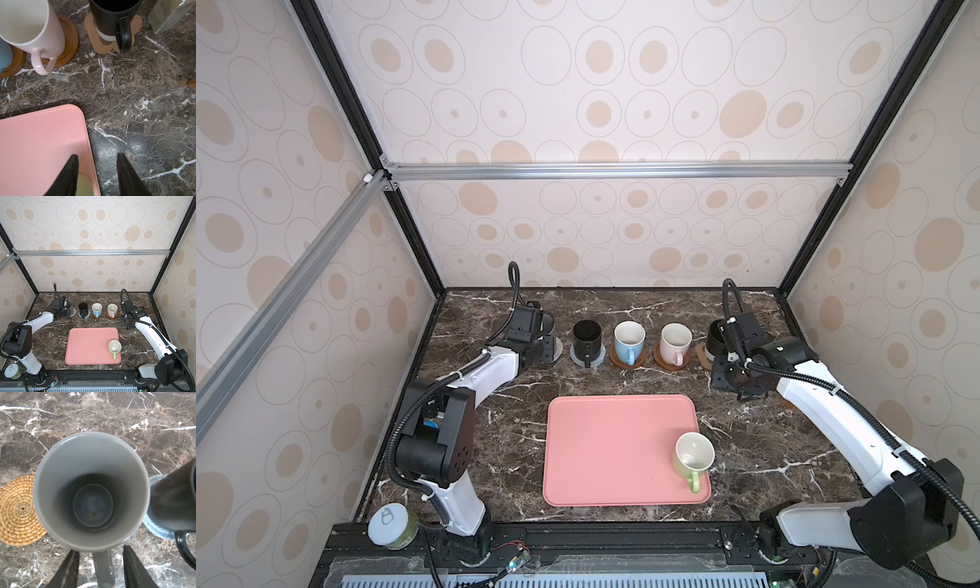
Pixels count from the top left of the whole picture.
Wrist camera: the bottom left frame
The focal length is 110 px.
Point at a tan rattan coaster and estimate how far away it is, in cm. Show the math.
Position in the image: (13, 510)
Edges: (8, 482), (22, 545)
Apparent span = sqrt((22 - 8)^2 + (545 - 482)^2) = 65 px
Actual span: about 10.2 cm
Depth = focal length * actual span / apparent span = 110 * 10.2 / 65 = 17.3 cm
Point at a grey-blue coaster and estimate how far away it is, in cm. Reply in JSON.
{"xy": [156, 527], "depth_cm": 18.5}
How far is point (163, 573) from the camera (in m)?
0.175
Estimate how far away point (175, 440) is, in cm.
23.6
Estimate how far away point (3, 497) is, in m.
0.182
